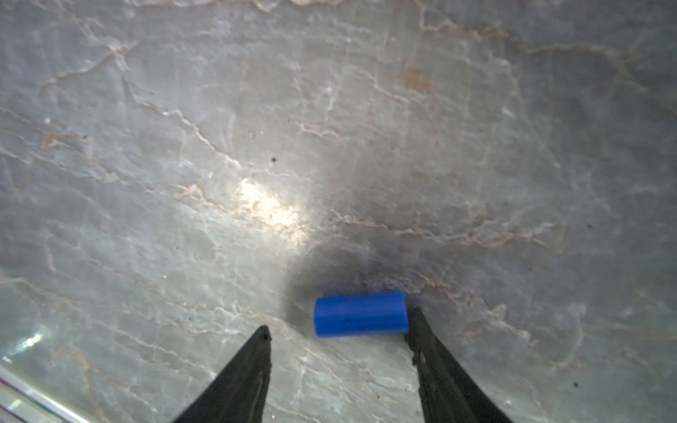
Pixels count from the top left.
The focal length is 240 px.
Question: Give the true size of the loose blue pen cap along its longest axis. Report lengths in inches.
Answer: around 1.3 inches

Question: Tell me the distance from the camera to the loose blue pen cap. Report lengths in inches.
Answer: around 3.4 inches

